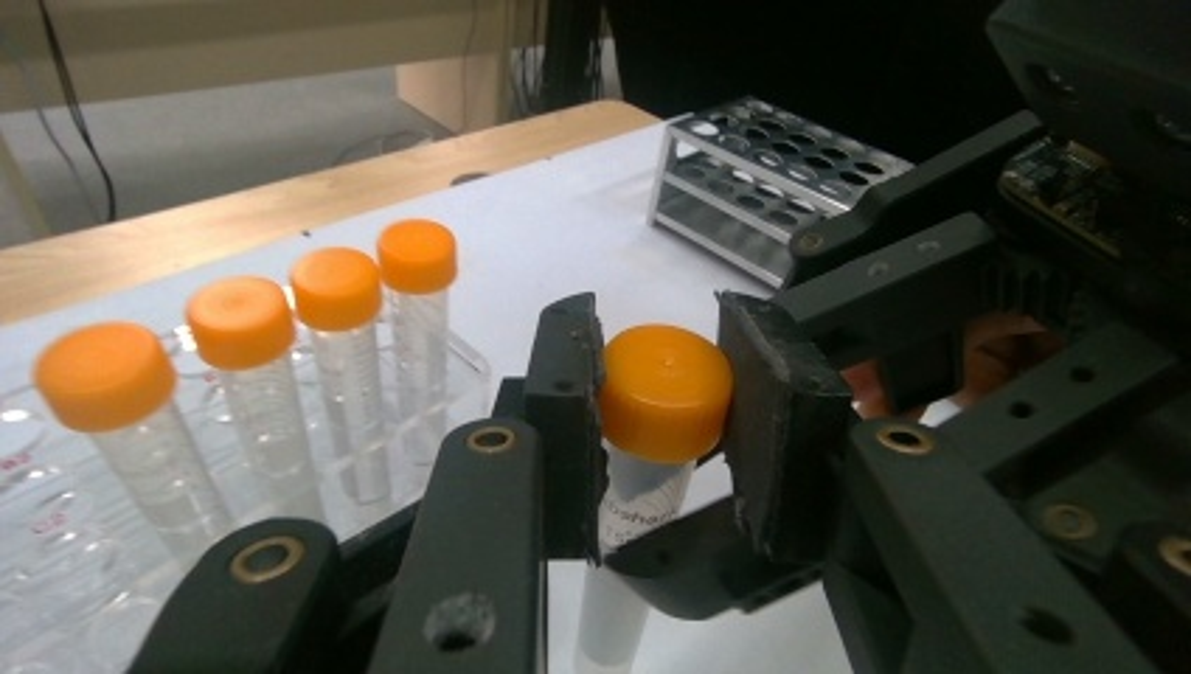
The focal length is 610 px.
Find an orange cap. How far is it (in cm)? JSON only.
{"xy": [667, 386], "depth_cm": 9.6}
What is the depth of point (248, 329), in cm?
13.2
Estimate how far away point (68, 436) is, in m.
0.16
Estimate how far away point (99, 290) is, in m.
0.33
